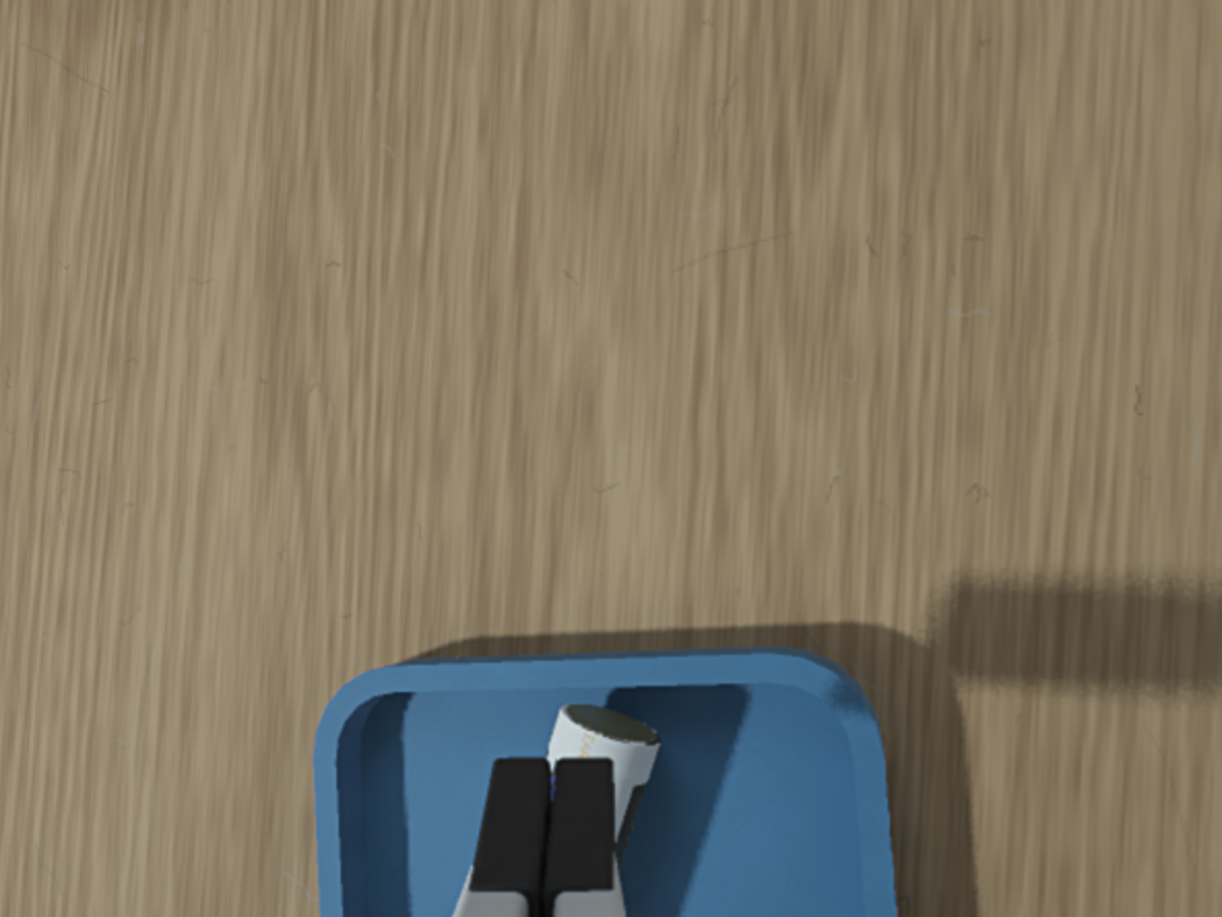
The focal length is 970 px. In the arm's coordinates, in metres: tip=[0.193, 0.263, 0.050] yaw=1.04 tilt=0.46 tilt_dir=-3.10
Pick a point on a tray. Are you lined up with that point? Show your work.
Tray: at (702, 839)
Where the gripper would land: (611, 754)
Gap right in the image ~ 0.014 m
Gap up in the image ~ -0.021 m
Image right, in the arm's axes = (cos(yaw), sin(yaw)) = (cos(1.04), sin(1.04)) = (0.506, 0.862)
Image up, in the arm's axes = (-sin(yaw), cos(yaw)) = (-0.862, 0.506)
Move = gap right * image right + gap up * image up = 0.014 * (0.506, 0.862) + (-0.021) * (-0.862, 0.506) = (0.025, 0.001) m
New position = tip + move = (0.193, 0.263) + (0.025, 0.001) = (0.218, 0.264) m
Length of the move = sqrt(0.025**2 + 0.001**2) = 0.025 m
Lined up (within 0.02 m)? 0.025 >= 0.02, so no
